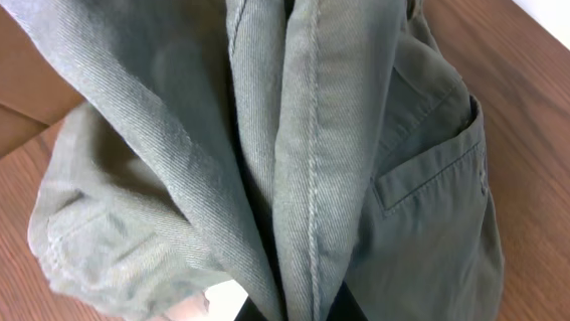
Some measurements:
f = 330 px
Can you tell how far point 488,111 is from the camera? (Unit: mm) Just the number.
393
Quick one: depth of point 546,142? (Unit: mm) Just the number.
379
distance camera point 439,26
(Unit: mm) Just the number.
428
Can you tell how far point 497,223 is from the camera? (Unit: mm) Just the number.
359
Please give distance of point 497,223 from point 551,153. (Unit: mm) Just the number.
114
What's the z-distance of point 551,153 from the camera? (Unit: mm) Just the number.
375
Estimate depth: point 327,278. (Unit: mm) Just the number.
78
